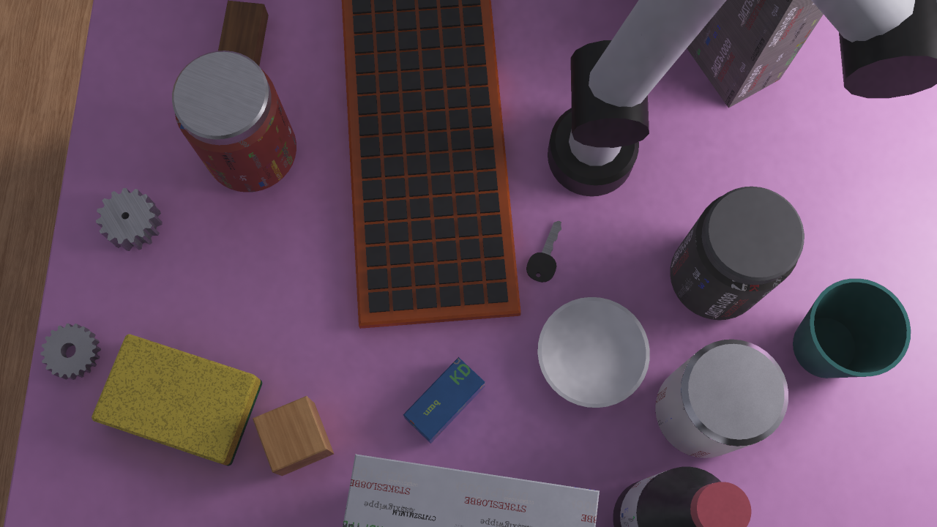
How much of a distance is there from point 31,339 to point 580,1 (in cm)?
122.7

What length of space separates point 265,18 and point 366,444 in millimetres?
379

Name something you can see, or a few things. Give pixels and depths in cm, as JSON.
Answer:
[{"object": "key", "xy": [544, 258], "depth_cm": 83.5}]

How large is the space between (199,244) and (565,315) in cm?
30.7

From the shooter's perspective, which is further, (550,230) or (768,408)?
(550,230)

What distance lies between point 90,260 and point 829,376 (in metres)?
0.600

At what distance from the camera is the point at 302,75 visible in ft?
2.895

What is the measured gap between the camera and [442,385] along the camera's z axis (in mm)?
785

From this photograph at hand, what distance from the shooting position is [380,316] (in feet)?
2.662

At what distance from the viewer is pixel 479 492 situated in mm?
588

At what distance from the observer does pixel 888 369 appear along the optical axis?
2.414ft

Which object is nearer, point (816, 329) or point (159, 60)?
point (816, 329)

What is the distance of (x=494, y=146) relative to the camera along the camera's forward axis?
850 mm

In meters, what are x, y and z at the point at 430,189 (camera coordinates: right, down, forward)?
(-0.032, -0.061, 0.840)

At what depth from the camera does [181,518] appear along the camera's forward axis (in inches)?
30.85

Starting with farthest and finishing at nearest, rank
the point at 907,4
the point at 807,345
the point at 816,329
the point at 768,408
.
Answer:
the point at 816,329
the point at 807,345
the point at 768,408
the point at 907,4

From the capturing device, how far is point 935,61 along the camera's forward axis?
555mm

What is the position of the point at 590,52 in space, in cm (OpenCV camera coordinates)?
(8.7, -15.1, 72.7)
